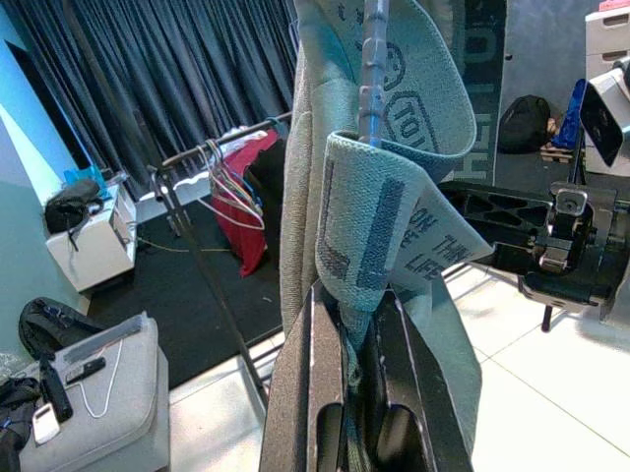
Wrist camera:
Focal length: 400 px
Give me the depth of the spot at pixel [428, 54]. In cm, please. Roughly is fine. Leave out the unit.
11
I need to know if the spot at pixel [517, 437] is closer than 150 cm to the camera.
yes
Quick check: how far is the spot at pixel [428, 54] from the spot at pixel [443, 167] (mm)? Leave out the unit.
34
